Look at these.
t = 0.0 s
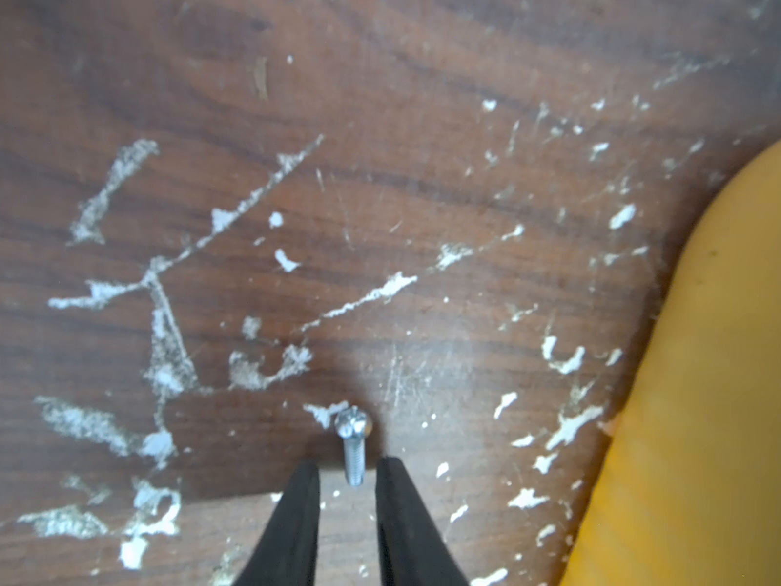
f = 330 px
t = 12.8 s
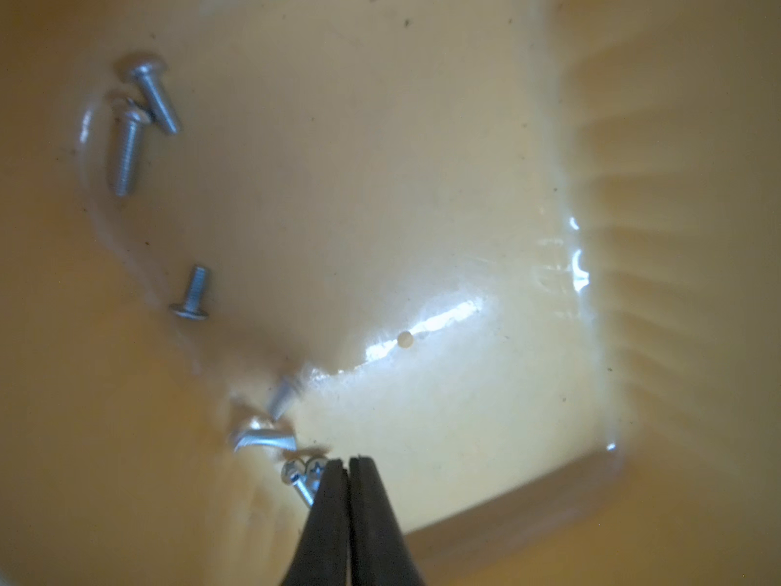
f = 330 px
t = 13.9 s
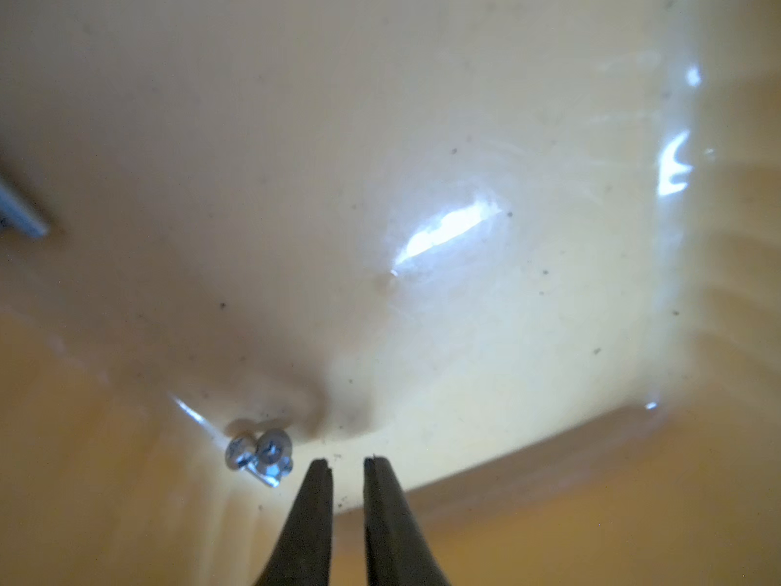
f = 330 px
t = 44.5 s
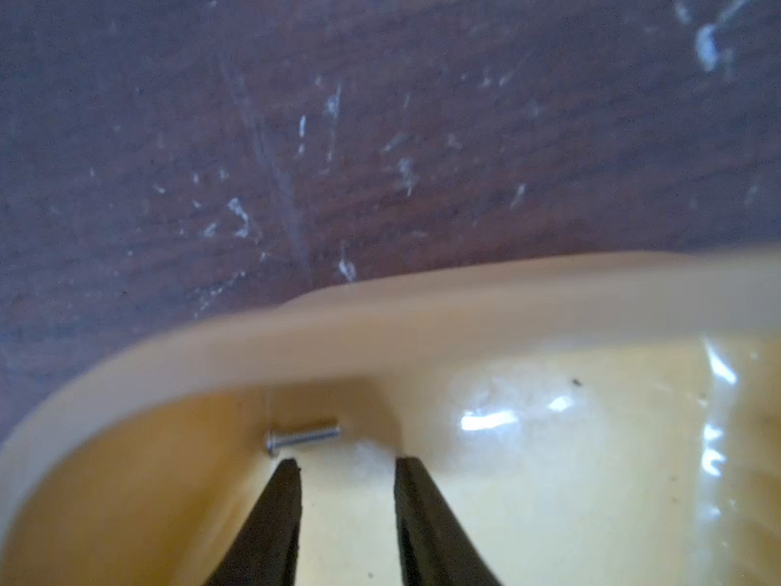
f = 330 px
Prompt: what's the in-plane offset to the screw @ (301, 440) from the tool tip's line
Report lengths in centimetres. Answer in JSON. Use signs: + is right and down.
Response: {"right_cm": -1.3, "down_cm": 0.0}

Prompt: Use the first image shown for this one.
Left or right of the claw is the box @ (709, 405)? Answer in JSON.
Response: {"estimate": "right"}

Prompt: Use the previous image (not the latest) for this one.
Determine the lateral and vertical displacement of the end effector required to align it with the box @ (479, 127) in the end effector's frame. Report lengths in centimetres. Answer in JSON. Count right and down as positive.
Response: {"right_cm": 2.6, "down_cm": -8.5}

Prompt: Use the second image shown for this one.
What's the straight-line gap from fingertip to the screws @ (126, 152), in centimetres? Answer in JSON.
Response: {"estimate_cm": 10.6}

